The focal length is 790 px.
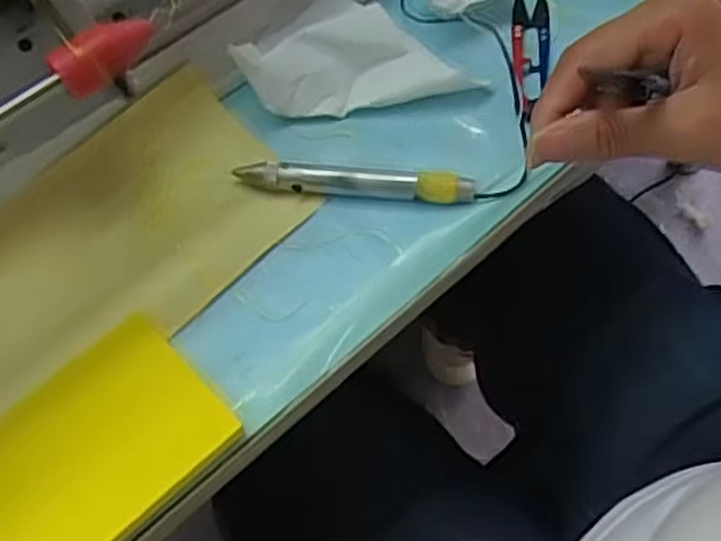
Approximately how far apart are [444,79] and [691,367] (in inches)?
11.44

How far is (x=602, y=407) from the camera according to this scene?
612mm

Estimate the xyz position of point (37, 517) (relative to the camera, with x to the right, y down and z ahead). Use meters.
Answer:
(-0.138, 0.106, 0.345)

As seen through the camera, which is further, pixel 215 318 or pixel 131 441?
pixel 215 318

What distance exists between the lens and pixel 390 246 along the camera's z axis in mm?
411

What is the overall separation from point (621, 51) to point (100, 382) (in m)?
0.265

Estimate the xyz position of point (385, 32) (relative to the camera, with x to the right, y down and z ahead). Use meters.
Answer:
(0.015, -0.140, 0.461)

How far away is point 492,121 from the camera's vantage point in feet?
1.468

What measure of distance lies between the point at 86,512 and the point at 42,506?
18mm

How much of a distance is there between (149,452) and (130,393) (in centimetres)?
2.8

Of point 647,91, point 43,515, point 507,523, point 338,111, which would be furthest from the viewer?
point 507,523

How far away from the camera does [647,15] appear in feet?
0.960

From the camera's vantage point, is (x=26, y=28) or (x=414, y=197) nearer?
(x=26, y=28)

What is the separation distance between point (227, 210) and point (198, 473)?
14.2 centimetres

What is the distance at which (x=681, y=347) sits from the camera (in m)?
0.580

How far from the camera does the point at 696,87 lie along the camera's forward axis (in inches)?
11.20

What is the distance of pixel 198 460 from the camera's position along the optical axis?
1.167 ft

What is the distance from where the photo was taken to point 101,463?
0.353 metres

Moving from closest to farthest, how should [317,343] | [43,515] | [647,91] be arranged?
[647,91], [43,515], [317,343]

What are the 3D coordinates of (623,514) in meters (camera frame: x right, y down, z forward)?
(0.150, 0.140, 0.441)

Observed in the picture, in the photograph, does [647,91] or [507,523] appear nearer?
[647,91]

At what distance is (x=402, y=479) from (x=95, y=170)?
301 mm

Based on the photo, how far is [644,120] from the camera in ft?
0.952
